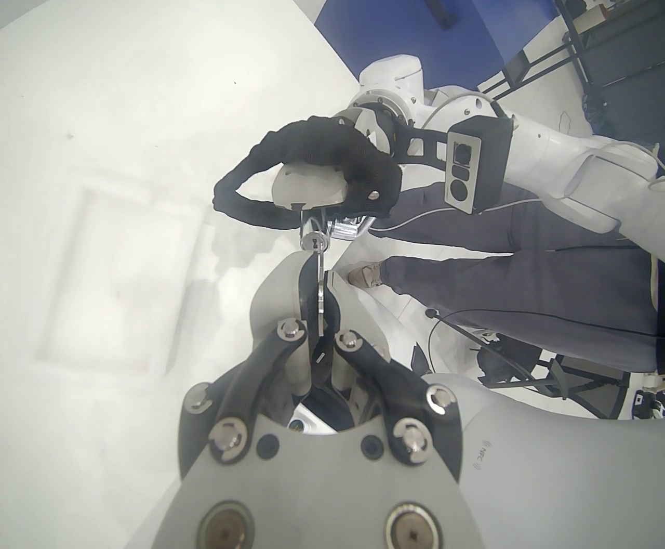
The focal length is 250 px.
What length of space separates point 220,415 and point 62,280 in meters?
0.39

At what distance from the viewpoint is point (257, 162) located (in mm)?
191

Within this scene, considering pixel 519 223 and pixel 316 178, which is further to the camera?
pixel 519 223

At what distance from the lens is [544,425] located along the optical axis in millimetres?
299

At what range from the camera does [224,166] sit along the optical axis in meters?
0.40

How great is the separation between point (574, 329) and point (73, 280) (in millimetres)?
852

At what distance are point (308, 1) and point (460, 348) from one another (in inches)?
86.96

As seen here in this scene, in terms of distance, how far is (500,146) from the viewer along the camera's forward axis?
16.5 centimetres

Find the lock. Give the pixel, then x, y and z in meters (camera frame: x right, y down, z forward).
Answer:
(314, 242), at (-0.005, -0.020, 0.156)

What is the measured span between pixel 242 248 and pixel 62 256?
0.764 ft

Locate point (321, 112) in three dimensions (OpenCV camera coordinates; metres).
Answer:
(-0.002, -0.316, 0.479)

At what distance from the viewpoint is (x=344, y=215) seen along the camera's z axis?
15.9 centimetres

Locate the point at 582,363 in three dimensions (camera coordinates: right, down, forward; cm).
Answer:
(140.7, 48.4, 124.1)

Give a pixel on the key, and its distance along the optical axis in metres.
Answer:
[320, 292], 0.121 metres

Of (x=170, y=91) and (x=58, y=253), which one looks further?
(x=170, y=91)

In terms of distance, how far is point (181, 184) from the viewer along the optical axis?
369 millimetres

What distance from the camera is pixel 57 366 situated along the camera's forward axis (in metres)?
0.27

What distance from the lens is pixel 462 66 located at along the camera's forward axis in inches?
20.60

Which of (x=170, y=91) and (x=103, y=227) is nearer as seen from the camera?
(x=103, y=227)
